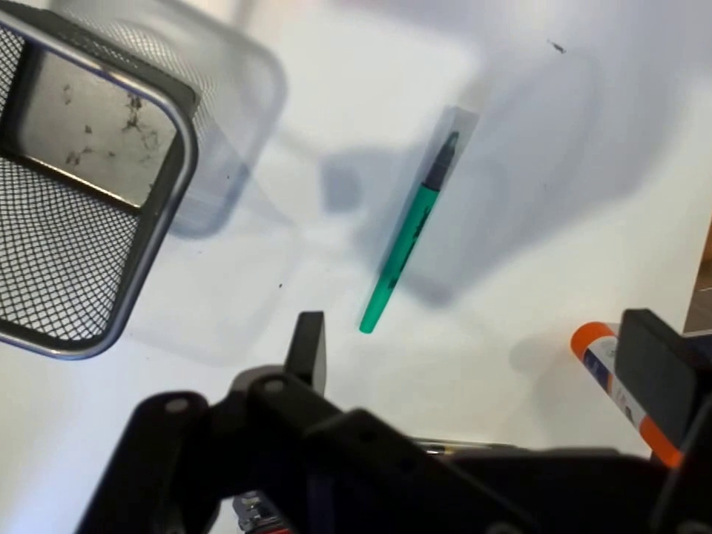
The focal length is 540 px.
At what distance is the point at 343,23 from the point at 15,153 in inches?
6.59

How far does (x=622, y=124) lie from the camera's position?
0.286 m

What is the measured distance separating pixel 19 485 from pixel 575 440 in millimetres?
357

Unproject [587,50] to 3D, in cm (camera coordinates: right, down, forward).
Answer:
(11.5, -10.8, 27.0)

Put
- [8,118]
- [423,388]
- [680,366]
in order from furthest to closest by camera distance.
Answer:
[423,388] > [8,118] > [680,366]

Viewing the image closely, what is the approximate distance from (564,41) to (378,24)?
0.306 ft

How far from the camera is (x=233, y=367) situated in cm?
32.0

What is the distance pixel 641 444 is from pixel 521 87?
0.874 feet

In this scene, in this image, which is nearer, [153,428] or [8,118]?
[153,428]

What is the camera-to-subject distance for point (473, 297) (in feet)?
1.044

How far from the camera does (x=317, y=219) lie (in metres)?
0.290

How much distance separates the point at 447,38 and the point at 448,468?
22.8 cm

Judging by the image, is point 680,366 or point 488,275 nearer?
point 680,366

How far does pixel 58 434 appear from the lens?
0.325m

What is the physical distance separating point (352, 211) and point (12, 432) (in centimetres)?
23.7

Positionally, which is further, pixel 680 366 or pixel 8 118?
pixel 8 118

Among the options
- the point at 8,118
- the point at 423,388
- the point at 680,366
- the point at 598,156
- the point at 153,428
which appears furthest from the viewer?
the point at 423,388

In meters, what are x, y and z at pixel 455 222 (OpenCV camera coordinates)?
(0.055, -0.025, 0.299)

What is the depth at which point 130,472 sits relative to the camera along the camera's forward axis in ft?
0.298

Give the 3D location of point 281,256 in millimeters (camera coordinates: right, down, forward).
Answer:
(-40, -6, 296)

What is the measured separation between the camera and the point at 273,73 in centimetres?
25.9

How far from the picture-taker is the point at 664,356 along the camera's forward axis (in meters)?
0.132

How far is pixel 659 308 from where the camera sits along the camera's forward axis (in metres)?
0.334
